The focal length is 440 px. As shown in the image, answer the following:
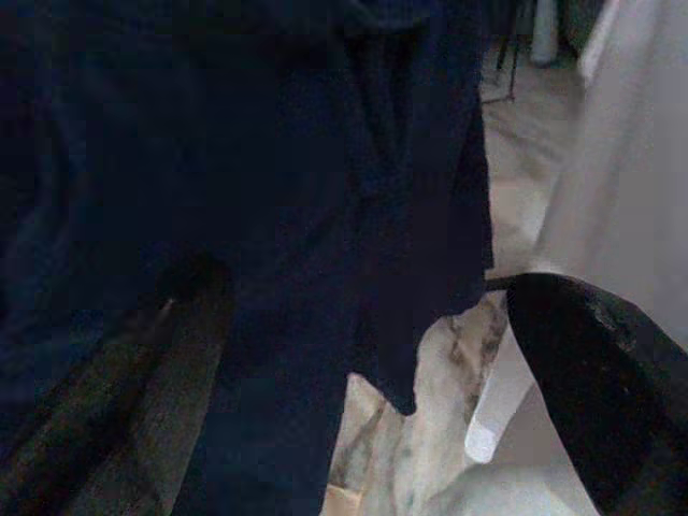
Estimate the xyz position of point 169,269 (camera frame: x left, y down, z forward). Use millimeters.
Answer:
(33, 2, 80)

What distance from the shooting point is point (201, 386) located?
0.08 m

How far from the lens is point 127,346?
0.208ft

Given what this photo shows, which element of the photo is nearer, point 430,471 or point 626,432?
point 626,432

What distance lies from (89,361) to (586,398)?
7.9cm

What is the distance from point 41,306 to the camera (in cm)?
8.9

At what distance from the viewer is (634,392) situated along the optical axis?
63 mm

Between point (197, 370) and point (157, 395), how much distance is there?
16mm

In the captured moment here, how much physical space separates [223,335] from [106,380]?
0.112 ft

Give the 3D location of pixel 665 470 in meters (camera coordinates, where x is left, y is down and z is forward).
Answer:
(-0.043, 0.029, 0.059)

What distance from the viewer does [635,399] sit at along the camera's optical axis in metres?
0.06

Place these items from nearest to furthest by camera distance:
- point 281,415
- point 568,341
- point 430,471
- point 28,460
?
point 28,460 < point 568,341 < point 281,415 < point 430,471

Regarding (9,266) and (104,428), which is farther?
(9,266)

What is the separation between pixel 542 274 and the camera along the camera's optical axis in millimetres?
93

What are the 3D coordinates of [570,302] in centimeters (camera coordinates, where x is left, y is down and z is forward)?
(-4.2, 0.8, 8.1)

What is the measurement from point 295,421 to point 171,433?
8.8 centimetres

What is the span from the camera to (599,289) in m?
0.08

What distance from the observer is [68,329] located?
3.66 inches

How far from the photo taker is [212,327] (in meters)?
0.09

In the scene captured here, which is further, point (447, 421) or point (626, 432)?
point (447, 421)

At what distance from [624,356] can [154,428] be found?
0.231 ft

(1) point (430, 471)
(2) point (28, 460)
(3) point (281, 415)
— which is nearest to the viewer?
(2) point (28, 460)
